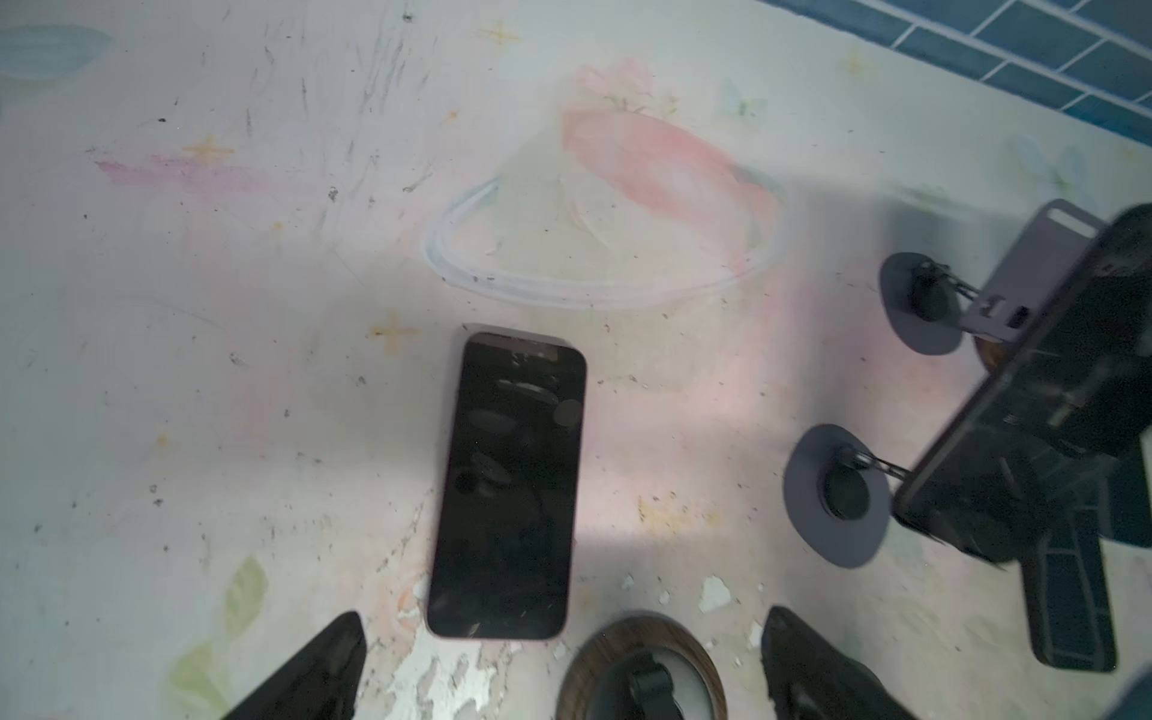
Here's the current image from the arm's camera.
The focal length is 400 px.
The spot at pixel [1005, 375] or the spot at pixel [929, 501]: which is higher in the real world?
The spot at pixel [1005, 375]

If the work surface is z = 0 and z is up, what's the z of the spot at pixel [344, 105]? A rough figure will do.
0 inches

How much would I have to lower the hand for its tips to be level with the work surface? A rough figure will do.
5 inches

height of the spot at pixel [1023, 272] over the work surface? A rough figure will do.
3 inches

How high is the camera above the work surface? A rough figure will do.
9 inches

